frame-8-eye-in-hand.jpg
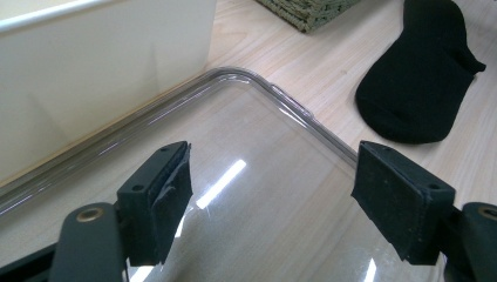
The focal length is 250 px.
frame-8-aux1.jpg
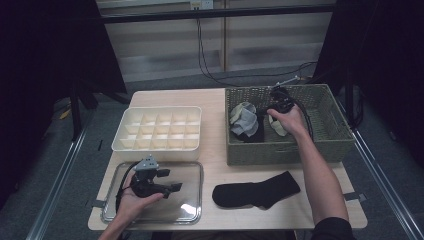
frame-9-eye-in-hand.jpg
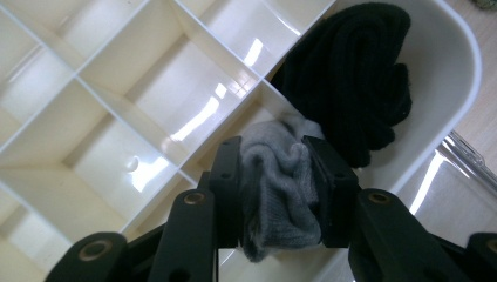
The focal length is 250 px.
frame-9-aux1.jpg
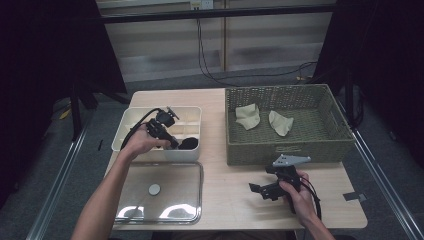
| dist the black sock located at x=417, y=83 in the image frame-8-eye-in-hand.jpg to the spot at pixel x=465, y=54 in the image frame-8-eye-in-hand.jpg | 0.086 m |
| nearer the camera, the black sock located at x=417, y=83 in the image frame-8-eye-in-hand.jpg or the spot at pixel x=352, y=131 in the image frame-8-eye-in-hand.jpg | the spot at pixel x=352, y=131 in the image frame-8-eye-in-hand.jpg |
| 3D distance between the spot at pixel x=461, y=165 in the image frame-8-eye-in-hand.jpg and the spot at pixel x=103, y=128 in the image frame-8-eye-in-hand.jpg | 0.252 m |
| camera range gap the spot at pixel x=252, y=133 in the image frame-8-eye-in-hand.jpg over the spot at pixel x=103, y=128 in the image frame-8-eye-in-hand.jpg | 0.023 m |
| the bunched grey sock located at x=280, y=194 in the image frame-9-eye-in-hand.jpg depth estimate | 0.084 m |
